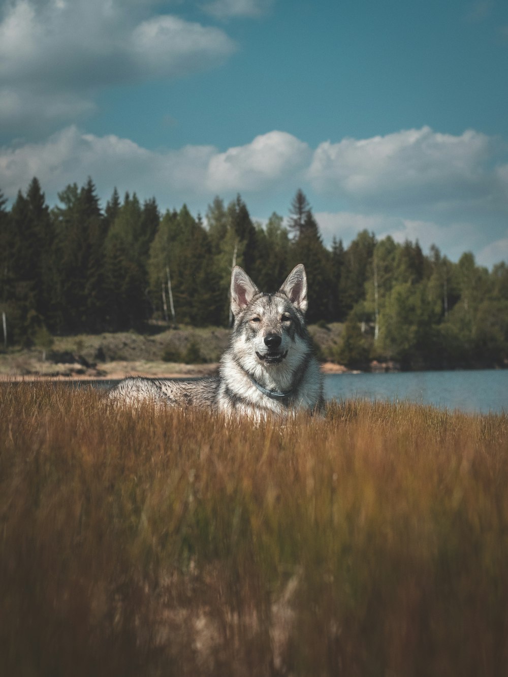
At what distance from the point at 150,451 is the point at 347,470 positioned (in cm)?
161

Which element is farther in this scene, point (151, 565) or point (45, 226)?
point (45, 226)

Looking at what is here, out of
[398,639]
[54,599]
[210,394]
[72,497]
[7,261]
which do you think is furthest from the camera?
[7,261]

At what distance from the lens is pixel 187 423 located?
541cm

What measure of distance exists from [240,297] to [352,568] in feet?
17.9

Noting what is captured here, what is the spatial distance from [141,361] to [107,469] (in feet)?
162

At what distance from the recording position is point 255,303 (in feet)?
23.8

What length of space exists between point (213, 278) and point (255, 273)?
426 inches

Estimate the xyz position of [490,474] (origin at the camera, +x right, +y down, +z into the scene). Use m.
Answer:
(1.50, 0.87, 3.43)

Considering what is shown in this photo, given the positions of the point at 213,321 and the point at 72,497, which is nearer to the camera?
the point at 72,497

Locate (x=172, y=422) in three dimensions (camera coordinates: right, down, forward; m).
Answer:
(-0.80, 0.83, 5.30)

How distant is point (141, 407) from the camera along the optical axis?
20.3ft

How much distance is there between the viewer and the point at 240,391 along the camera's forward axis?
686 centimetres

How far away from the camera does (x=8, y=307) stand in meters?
50.4

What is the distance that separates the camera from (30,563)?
2.39 meters

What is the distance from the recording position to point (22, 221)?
5909cm

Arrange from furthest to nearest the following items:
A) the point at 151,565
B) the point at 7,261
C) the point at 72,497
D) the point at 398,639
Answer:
1. the point at 7,261
2. the point at 72,497
3. the point at 151,565
4. the point at 398,639

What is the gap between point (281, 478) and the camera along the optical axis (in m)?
3.54

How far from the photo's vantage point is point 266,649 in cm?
196

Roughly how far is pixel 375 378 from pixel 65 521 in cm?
4173

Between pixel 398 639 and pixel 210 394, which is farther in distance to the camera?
pixel 210 394

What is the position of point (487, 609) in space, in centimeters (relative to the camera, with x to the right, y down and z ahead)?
(93, 107, 213)

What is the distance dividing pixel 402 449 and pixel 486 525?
154 cm
